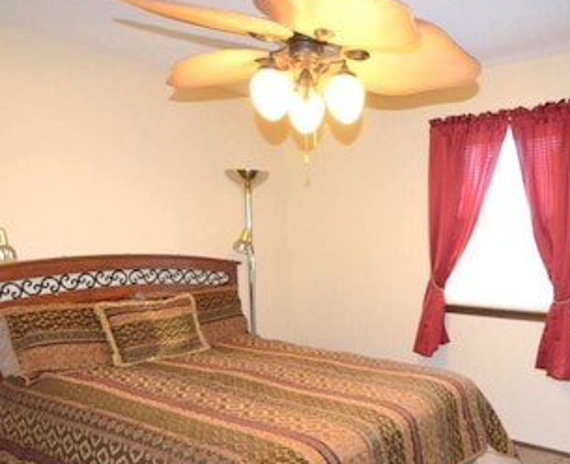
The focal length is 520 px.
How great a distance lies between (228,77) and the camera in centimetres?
217

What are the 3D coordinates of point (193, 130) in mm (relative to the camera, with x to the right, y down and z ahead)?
(-594, -663, 3919)

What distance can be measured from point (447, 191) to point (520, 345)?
1.10 metres

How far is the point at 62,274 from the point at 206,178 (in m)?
1.22

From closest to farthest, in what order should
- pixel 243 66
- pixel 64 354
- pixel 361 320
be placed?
pixel 243 66 → pixel 64 354 → pixel 361 320

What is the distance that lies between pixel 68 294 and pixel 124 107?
3.94 ft

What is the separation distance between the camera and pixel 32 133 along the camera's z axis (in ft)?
10.5

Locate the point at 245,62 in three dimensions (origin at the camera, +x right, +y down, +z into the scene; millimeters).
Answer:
(-117, -576, 2008)

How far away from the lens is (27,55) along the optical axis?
126 inches

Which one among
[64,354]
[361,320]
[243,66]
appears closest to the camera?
[243,66]

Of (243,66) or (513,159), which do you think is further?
(513,159)

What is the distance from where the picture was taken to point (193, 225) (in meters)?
3.89

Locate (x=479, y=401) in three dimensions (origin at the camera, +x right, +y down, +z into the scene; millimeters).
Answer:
(971, 844, 2400)

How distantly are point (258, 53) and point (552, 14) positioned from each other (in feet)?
5.00

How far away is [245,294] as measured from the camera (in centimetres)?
415

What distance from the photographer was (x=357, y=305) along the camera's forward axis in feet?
13.1

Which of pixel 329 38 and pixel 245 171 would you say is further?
pixel 245 171

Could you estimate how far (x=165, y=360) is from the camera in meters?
2.93

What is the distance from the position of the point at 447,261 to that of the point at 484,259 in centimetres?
25

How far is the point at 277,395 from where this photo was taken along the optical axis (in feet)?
7.27

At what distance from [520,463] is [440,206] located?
1661 millimetres

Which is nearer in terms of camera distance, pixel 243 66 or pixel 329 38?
pixel 329 38

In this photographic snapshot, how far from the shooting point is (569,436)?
9.43ft
